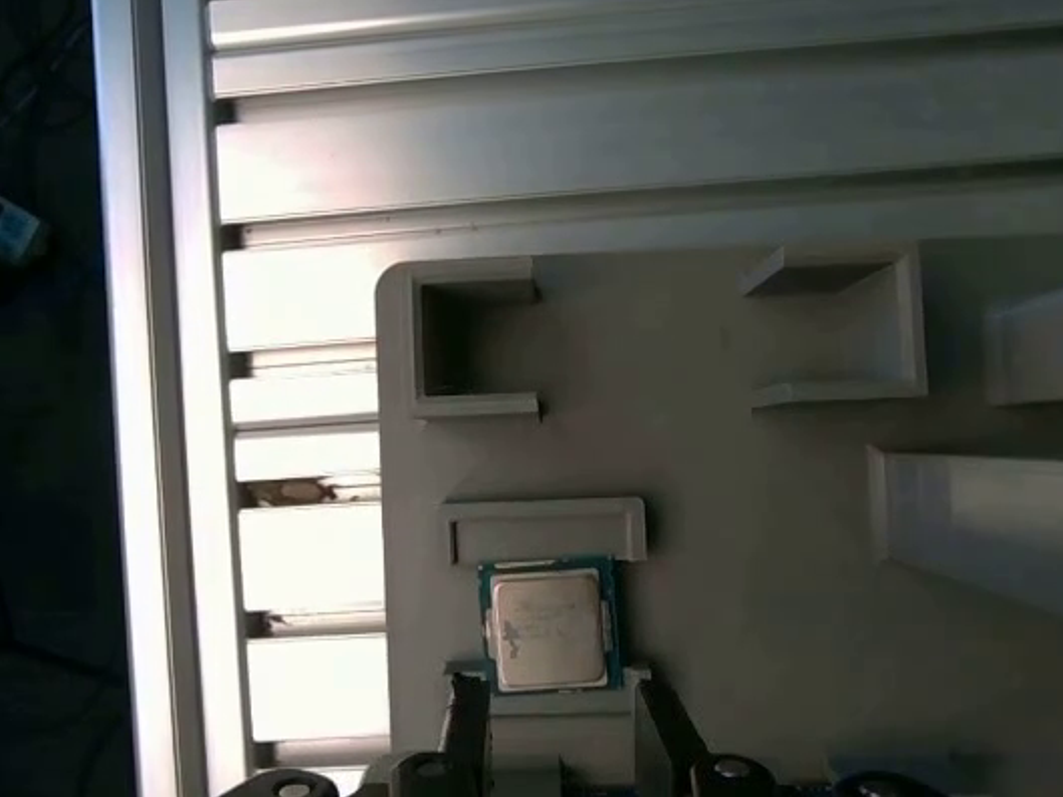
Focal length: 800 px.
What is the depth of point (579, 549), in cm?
22.2
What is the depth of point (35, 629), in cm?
108.0
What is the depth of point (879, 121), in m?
0.236
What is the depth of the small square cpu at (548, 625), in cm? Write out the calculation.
Physical size ≈ 3.5 cm
Edge pixels: (484, 630), (613, 622)
Apparent size = √((613 - 484)² + (630 - 622)²) = 129 px
Depth = focal length · physical size / apparent size = 800 · 3.5 / 129 = 21.7 cm
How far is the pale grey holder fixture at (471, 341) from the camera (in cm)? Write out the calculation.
Physical size ≈ 3.9 cm
Edge pixels: (469, 261), (473, 415)
Apparent size = √((473 - 469)² + (415 - 261)²) = 154 px
Depth = focal length · physical size / apparent size = 800 · 3.9 / 154 = 20.3 cm
